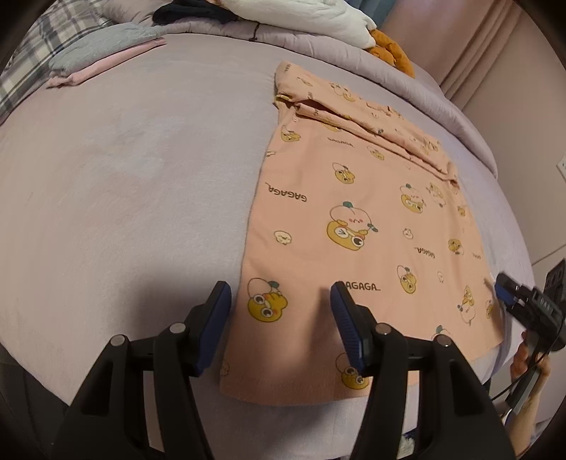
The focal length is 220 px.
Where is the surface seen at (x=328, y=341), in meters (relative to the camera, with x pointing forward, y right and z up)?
(0.117, 0.028, -0.062)

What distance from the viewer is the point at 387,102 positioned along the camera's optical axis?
409mm

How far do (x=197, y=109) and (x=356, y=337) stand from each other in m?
0.25

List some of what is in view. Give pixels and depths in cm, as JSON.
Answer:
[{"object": "bed", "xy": [124, 184], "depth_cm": 13.0}]

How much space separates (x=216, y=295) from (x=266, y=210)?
2.87 inches

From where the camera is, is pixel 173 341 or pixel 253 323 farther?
pixel 253 323

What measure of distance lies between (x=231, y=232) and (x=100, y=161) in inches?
5.49

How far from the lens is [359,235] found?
0.558 ft

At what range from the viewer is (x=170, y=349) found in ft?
0.22

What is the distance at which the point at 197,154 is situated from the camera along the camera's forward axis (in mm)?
164

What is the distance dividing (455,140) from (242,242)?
0.79 metres

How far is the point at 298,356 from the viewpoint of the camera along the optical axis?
10.8 cm

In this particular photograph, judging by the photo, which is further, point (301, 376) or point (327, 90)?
point (327, 90)

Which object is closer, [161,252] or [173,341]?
[173,341]

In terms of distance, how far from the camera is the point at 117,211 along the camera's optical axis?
119 millimetres

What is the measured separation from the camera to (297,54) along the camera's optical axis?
422mm

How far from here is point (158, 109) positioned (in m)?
0.18

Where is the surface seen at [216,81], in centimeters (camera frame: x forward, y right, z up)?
(24.1, -9.2, 21.9)
